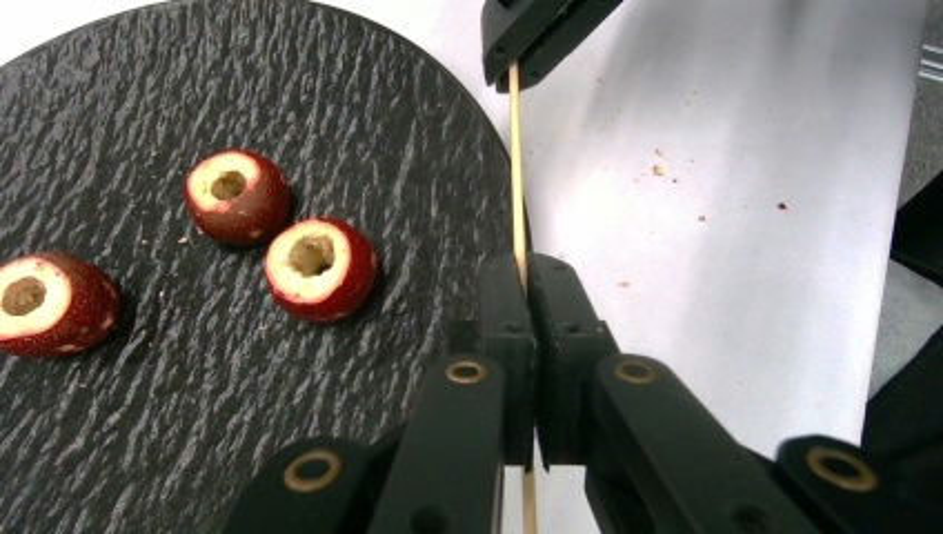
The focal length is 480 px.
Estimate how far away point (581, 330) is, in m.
0.077
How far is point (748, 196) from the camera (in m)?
0.169
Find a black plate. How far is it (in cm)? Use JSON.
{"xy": [145, 423], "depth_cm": 13.7}
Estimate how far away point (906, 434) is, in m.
0.202
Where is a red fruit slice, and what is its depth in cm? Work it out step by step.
Position in the image: (61, 303)
Opposite edges: (60, 252), (60, 354)
Apparent size = 354 - 252 = 102 px
Physical size ≈ 2.9 cm
Distance from the camera = focal length · physical size / apparent size = 480 · 2.9 / 102 = 13.6 cm
